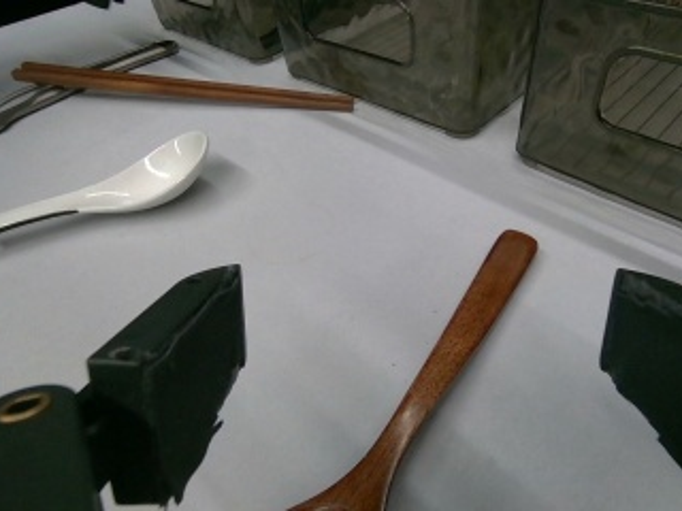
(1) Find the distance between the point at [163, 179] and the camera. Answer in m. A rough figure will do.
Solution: About 0.23m
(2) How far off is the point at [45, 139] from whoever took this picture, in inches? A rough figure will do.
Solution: About 12in
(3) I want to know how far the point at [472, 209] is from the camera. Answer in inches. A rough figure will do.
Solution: About 8in
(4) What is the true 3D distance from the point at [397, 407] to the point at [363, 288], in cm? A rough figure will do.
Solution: About 5cm
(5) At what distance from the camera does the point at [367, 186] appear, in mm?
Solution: About 223mm
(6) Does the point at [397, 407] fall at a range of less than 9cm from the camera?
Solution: No
